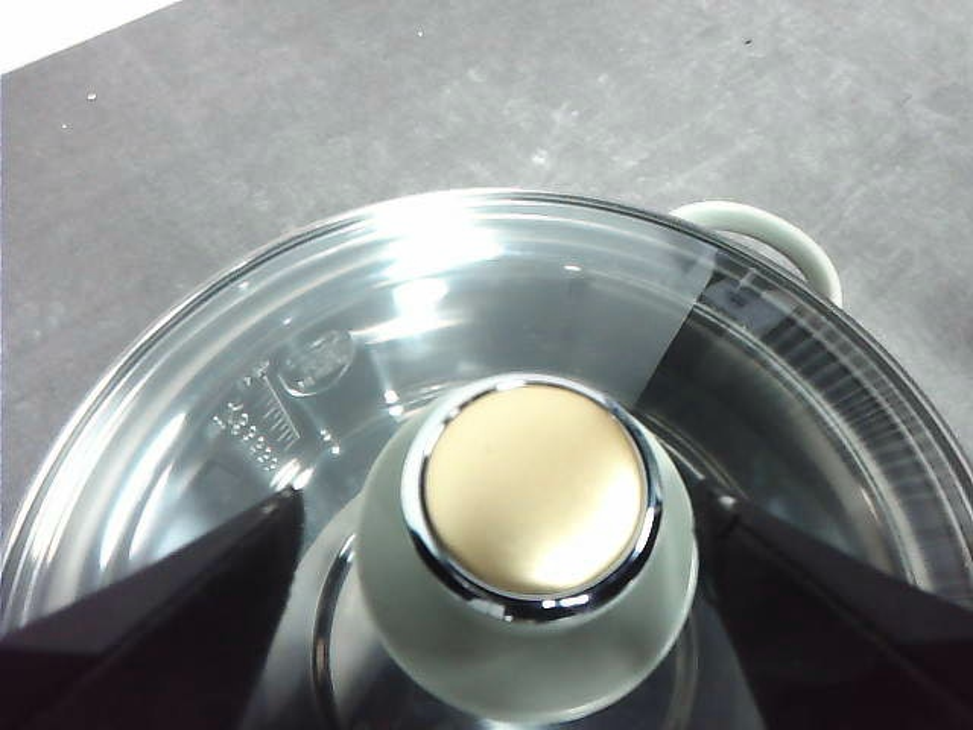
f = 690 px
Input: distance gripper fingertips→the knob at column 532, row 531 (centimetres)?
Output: 1.3 cm
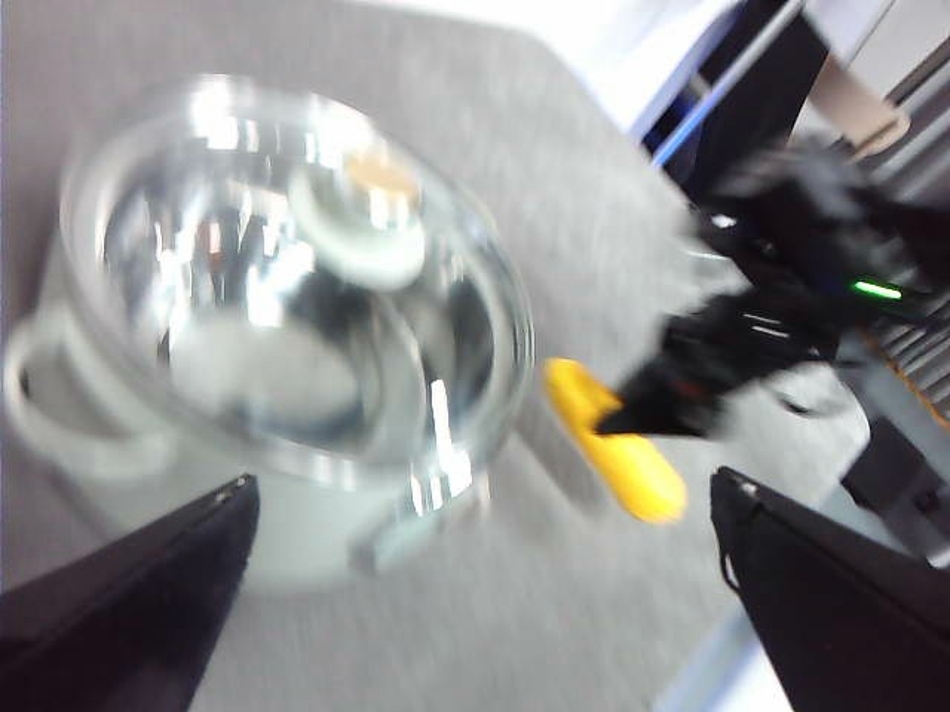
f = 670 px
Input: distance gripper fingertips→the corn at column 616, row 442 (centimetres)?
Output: 35.6 cm
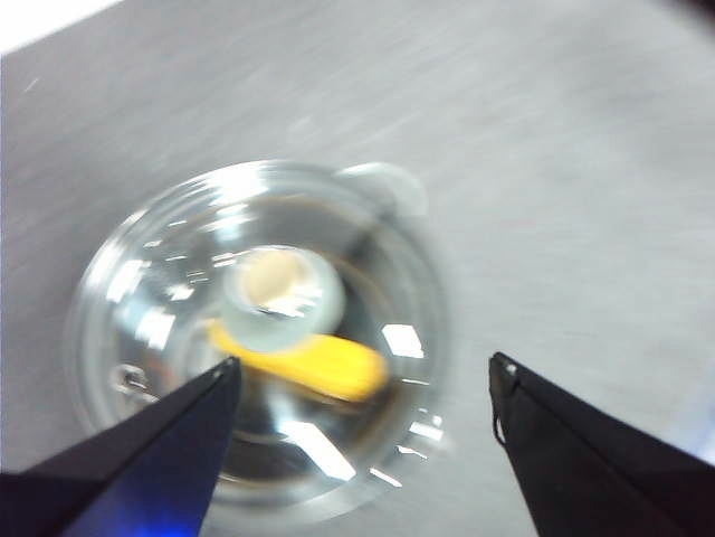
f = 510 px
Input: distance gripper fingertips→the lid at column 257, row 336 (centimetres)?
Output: 18.1 cm
